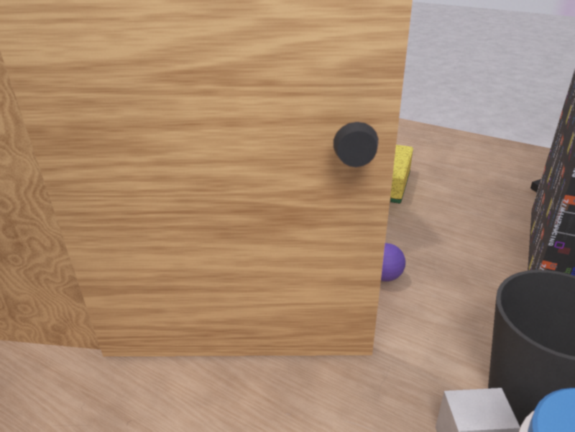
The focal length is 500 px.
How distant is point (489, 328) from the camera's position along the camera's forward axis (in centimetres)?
46.9

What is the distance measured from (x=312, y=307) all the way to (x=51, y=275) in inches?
8.48

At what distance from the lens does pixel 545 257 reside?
1.458 feet

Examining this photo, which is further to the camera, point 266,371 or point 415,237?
point 415,237

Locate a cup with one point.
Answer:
(543,322)

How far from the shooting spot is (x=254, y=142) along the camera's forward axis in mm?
327

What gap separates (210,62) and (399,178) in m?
0.38

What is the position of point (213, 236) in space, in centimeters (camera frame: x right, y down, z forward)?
(-5.5, 1.5, 37.0)

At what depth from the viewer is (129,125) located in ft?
1.05

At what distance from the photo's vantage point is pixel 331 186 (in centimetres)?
34.5

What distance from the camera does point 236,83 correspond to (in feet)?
1.00

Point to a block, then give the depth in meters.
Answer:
(476,412), 0.347 meters

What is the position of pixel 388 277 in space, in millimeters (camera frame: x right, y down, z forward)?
(102, 62, 507)

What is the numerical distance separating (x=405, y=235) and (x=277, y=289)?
24.4 cm

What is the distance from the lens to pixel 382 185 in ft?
1.13

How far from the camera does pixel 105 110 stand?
1.035 feet

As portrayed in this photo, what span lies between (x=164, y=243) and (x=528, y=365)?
10.65 inches

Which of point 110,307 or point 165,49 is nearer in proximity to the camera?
point 165,49

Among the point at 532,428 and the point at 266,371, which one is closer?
the point at 532,428
